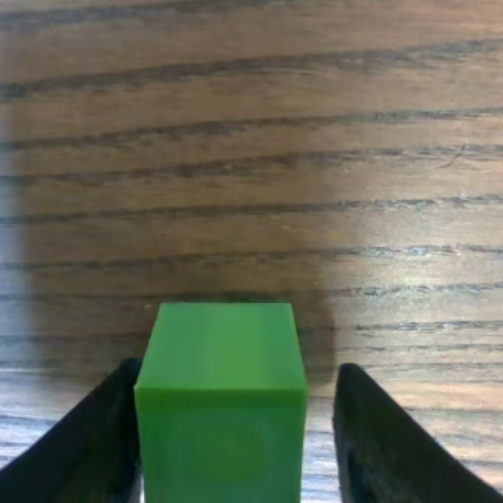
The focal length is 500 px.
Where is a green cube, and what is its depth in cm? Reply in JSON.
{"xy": [221, 387], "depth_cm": 7.5}
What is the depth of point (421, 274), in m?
0.100
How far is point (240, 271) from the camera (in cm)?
9.9
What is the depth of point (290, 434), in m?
0.078
